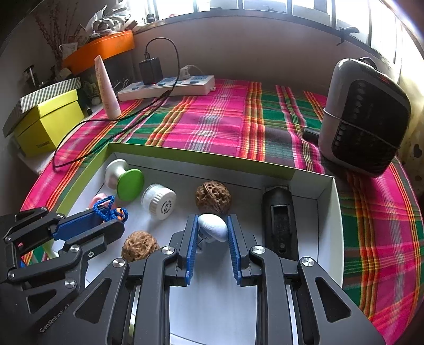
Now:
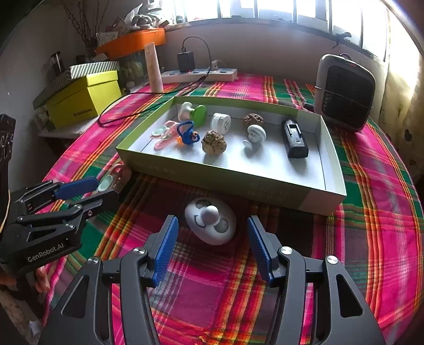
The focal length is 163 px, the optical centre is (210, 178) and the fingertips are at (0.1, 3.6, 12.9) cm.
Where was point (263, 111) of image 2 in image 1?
[233, 171]
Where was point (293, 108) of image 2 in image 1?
[286, 158]
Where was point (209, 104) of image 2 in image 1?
[152, 156]
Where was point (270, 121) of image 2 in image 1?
[247, 184]
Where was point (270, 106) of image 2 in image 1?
[247, 162]
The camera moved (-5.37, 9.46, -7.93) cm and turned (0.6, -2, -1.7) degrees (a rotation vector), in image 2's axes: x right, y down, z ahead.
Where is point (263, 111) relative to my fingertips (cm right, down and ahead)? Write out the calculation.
Same point in image 1: (233, 171)
Lens distortion: too large to triangulate
Depth by eye ≈ 22.1 cm
Right of the camera ≈ 7.8 cm
Down from the camera ≈ -9.9 cm
Offset = (right, down, depth) - fingertips = (7.8, -9.9, 22.1) - (0.1, 3.6, 12.9) = (7.7, -13.5, 9.2) cm
Would closing now pinch that exact spot? no
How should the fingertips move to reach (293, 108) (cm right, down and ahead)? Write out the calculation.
Same point in image 1: (286, 158)
Lens distortion: too large to triangulate
Depth by eye ≈ 19.9 cm
Right of the camera ≈ 12.0 cm
Down from the camera ≈ -10.0 cm
Offset = (right, down, depth) - fingertips = (12.0, -10.0, 19.9) - (0.1, 3.6, 12.9) = (11.9, -13.6, 7.0) cm
Would closing now pinch that exact spot? no
